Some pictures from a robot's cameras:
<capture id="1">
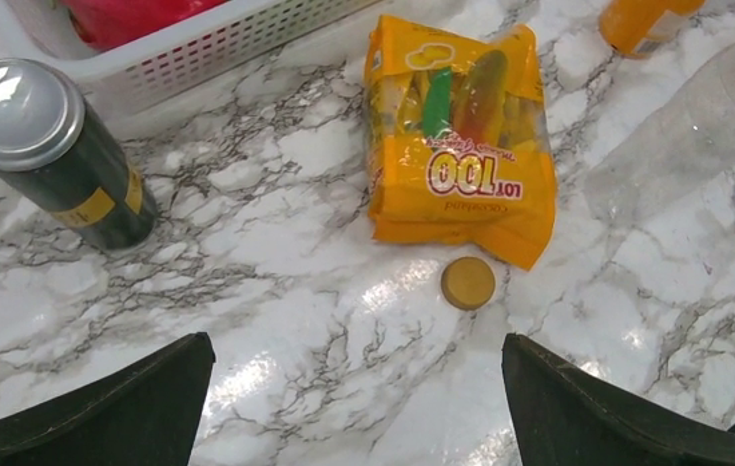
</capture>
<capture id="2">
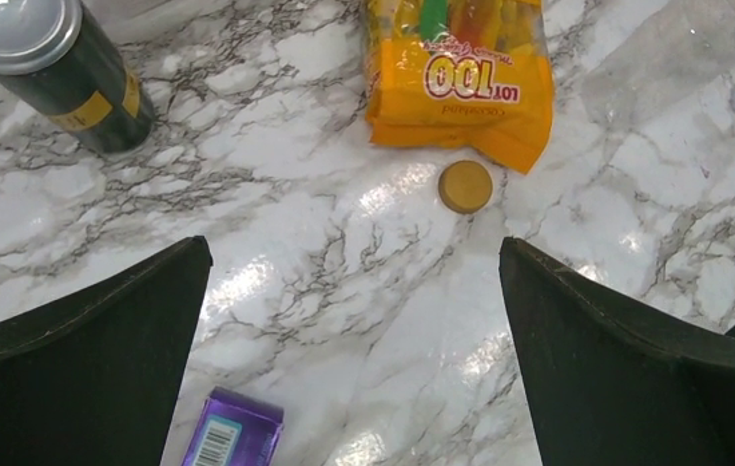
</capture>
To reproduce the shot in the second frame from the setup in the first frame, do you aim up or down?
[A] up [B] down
B
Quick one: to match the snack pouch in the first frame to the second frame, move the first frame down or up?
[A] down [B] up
B
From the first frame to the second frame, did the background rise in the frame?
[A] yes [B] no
A
